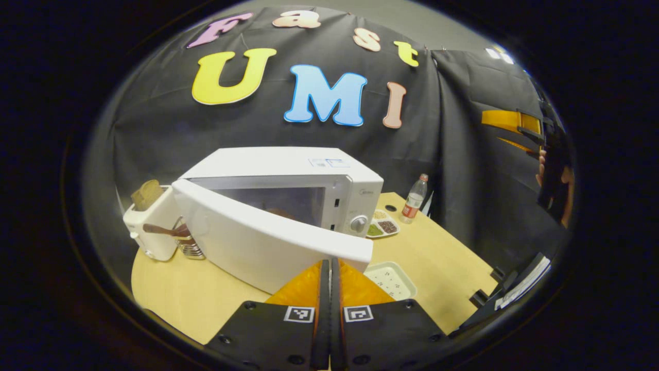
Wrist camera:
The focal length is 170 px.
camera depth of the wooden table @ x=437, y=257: 447 millimeters
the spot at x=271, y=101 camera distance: 561 millimeters
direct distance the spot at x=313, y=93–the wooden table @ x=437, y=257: 887 millimeters
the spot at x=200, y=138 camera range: 472 millimeters
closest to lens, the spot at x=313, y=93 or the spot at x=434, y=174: the spot at x=313, y=93
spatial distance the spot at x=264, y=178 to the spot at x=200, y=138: 474 millimeters
